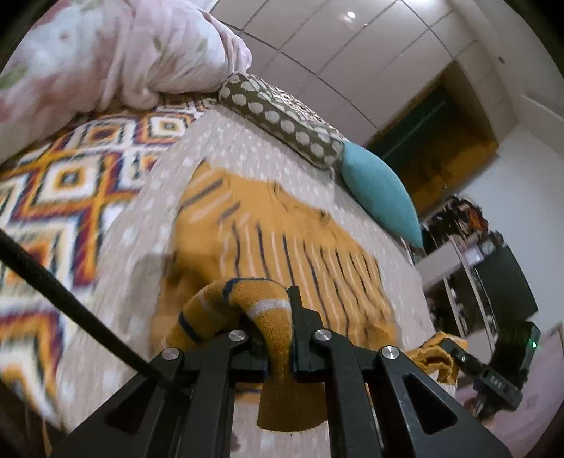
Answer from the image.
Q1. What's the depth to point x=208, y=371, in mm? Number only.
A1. 59

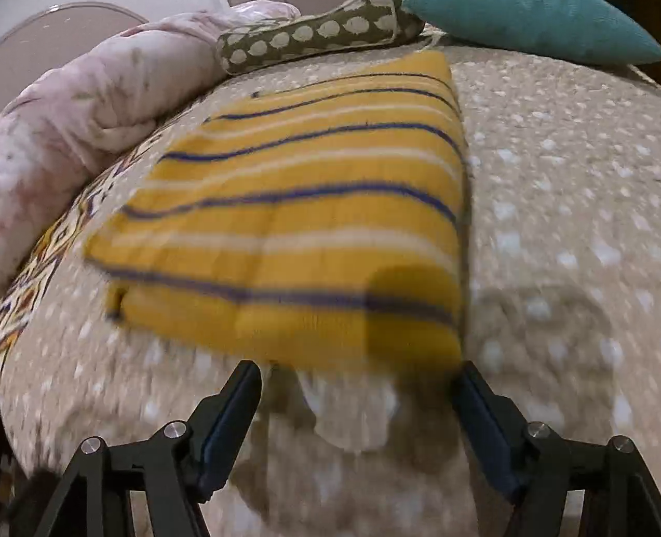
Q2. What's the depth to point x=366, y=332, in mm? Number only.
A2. 91

